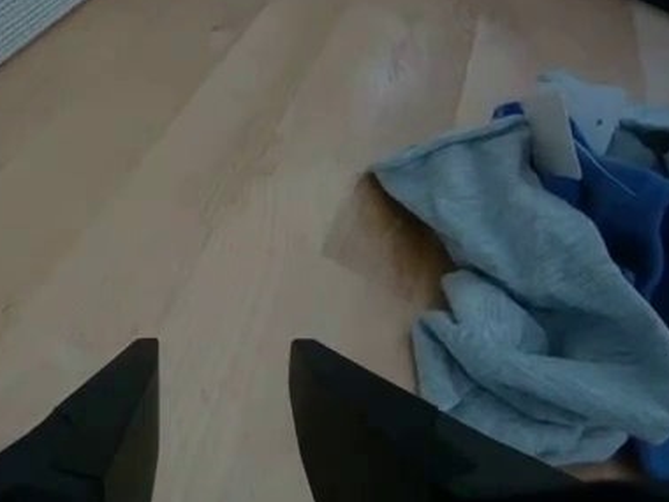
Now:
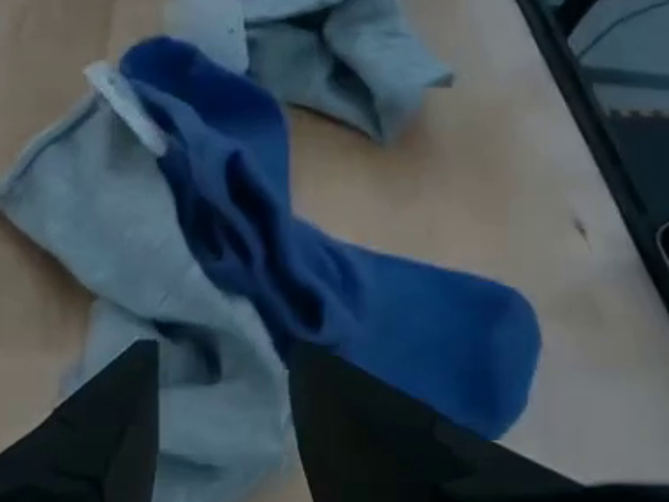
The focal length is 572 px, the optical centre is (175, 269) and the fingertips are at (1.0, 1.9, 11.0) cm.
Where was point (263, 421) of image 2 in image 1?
[649, 396]
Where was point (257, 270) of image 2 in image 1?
[649, 289]
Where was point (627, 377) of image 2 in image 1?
out of view
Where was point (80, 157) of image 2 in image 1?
[486, 160]
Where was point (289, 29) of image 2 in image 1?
[637, 141]
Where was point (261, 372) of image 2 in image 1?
[657, 360]
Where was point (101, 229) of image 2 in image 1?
[499, 216]
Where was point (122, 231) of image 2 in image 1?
[530, 222]
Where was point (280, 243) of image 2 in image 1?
out of view
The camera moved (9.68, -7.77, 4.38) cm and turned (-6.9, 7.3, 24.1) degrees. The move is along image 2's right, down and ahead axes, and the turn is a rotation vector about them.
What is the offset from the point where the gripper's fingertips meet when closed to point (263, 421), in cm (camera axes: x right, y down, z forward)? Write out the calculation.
Same point in image 1: (649, 396)
Lens distortion: small
Corrected for the turn = (649, 396) rotated by (6.9, -7.3, -24.1) degrees = (535, 148)
Shift in y = 148 - 421 = -273 px
Pixels from centre = 148 - 269 = -121 px
Depth = (focal length * move down - pixels from centre * move ahead) / shift = (572 * (-7.77) - (-121) * 4.38) / (-273) = (-4444.44 - (-529.98)) / (-273) = -3914.46 / (-273) = 14.3 cm
Right of the camera = (x - centre x) * depth / focal length = (263 - 175) * 14.3 / 572 = 2.2 cm
Down from the camera = (y - centre y) * depth / focal length = (421 - 269) * 14.3 / 572 = 3.8 cm
From the fingertips = (right, down, depth) - fingertips = (2.2, 3.8, 14.3) - (1.0, 1.9, 11.0) = (1.2, 1.9, 3.3) cm
Would the fingertips close on that exact spot? no
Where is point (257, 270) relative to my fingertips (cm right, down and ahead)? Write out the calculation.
Same point in image 1: (649, 289)
Lens distortion: small
Corrected for the turn = (649, 289) rotated by (6.9, -7.3, -24.1) degrees = (504, 55)
Shift in x = 504 - 257 = 247 px
Pixels from centre = 504 - 175 = 329 px
Depth = (focal length * move right - pixels from centre * move ahead) / shift = (572 * 9.68 - 329 * 4.38) / 247 = (5536.96 - 1441.02) / 247 = 4095.94 / 247 = 16.6 cm
Right of the camera = (x - centre x) * depth / focal length = (257 - 175) * 16.6 / 572 = 2.4 cm
Down from the camera = (y - centre y) * depth / focal length = (270 - 269) * 16.6 / 572 = 0.0 cm
From the fingertips = (right, down, depth) - fingertips = (2.4, 0.0, 16.6) - (1.0, 1.9, 11.0) = (1.4, -1.9, 5.6) cm
Would the fingertips close on that exact spot? no
